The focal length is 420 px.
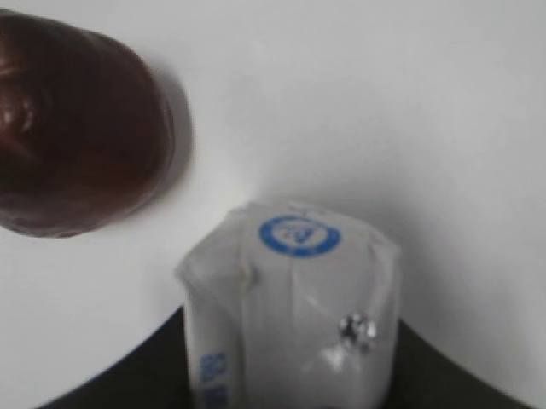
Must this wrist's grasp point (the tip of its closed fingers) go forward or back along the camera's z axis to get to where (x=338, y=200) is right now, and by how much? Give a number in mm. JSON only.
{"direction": "forward", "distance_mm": 33}

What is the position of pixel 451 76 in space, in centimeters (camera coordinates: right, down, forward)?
(6.3, -4.2, 15.0)

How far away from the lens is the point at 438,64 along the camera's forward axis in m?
0.150

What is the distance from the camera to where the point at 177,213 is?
15.8cm

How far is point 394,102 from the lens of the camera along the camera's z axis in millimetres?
152

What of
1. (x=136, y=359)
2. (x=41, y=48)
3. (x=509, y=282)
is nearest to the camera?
(x=136, y=359)

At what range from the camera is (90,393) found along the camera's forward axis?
2.54 inches

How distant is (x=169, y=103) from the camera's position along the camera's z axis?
157mm

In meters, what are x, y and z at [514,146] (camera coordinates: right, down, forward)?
(0.084, -0.016, 0.149)

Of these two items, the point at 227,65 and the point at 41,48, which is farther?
the point at 227,65

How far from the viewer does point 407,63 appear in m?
0.151

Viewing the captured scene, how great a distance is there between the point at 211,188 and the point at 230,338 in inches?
3.82

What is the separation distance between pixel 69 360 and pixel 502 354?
159 mm

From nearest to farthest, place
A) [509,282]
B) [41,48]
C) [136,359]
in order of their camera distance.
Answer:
[136,359]
[41,48]
[509,282]

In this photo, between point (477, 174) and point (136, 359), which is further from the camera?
point (477, 174)

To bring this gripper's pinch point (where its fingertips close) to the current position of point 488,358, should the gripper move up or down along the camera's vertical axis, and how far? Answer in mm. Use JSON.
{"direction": "down", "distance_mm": 26}

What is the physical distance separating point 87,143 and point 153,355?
0.058 meters

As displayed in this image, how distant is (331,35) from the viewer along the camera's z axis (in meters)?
0.153

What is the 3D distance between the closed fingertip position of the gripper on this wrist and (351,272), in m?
0.052

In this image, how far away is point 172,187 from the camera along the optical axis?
0.519 ft

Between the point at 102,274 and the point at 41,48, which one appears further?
the point at 102,274

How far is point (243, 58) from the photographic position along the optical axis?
155 millimetres

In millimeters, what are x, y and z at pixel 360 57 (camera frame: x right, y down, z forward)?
(31, -49, 152)

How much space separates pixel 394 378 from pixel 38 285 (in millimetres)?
145

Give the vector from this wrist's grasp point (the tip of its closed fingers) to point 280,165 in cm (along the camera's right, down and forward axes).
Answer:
(0.0, -4.3, 3.5)

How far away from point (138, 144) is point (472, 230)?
117 millimetres

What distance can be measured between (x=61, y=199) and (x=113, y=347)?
75 mm
